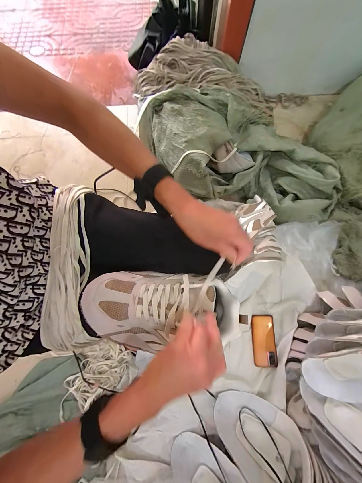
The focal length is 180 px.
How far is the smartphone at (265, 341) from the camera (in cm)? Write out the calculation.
Opposite edges: (261, 315), (266, 367)
True span across the view ~ 18.5 cm
Apparent span = sqrt((266 - 261)**2 + (367 - 315)**2) = 52 px
Distance = focal length * true span / apparent span = 180 * 18.5 / 52 = 64.0 cm
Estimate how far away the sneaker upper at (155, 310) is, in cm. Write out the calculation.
Opposite edges: (81, 311), (239, 316)
True span across the view ~ 27.3 cm
Apparent span = sqrt((239 - 81)**2 + (316 - 311)**2) = 158 px
Distance = focal length * true span / apparent span = 180 * 27.3 / 158 = 31.1 cm
